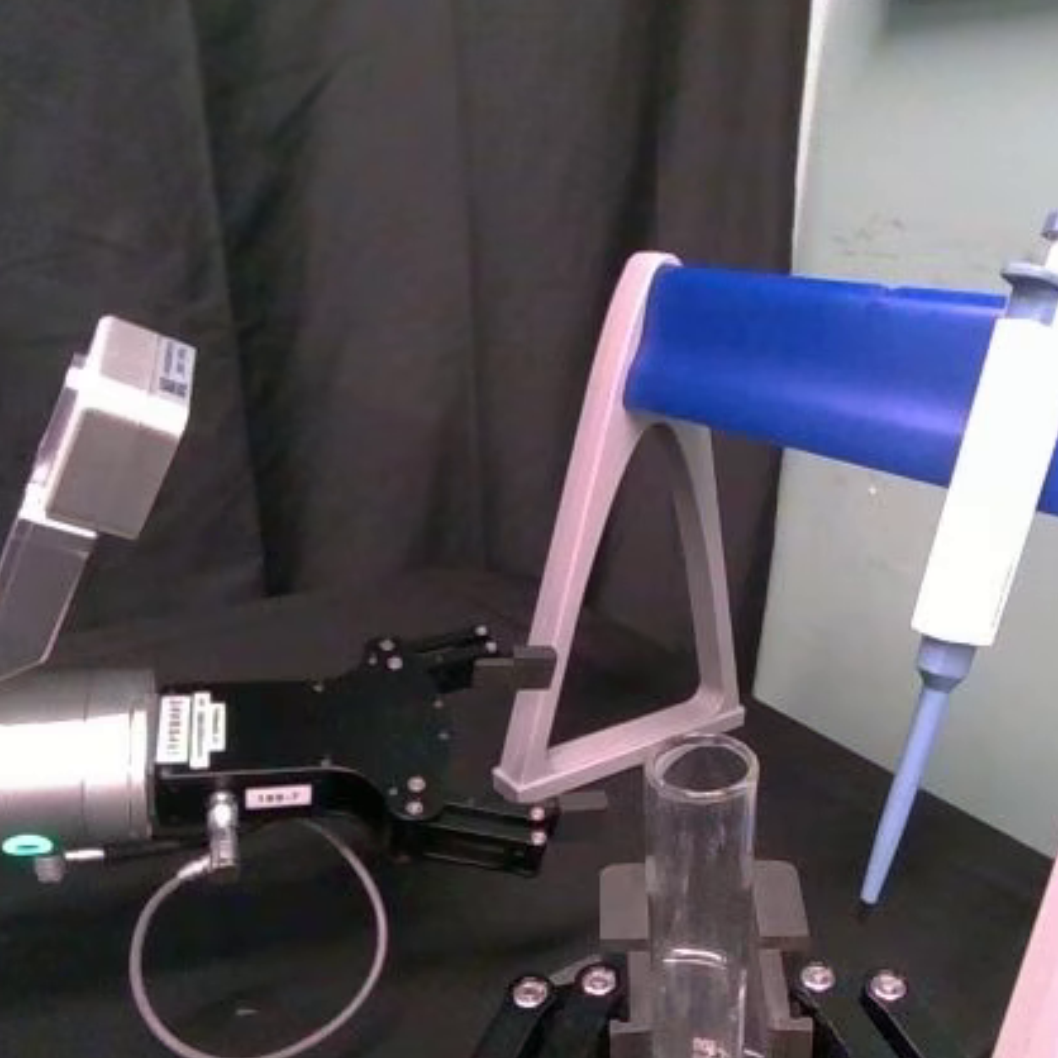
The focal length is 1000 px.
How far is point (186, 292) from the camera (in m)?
0.679
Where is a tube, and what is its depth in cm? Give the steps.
Position in the image: (689, 975)
Opposite edges: (651, 916), (753, 916)
Apparent size = 753 - 651 = 102 px
True size ~ 1.5 cm
Distance from the camera = focal length * true size / apparent size = 1000 * 1.5 / 102 = 14.7 cm
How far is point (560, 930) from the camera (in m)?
0.432
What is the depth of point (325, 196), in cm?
72.6
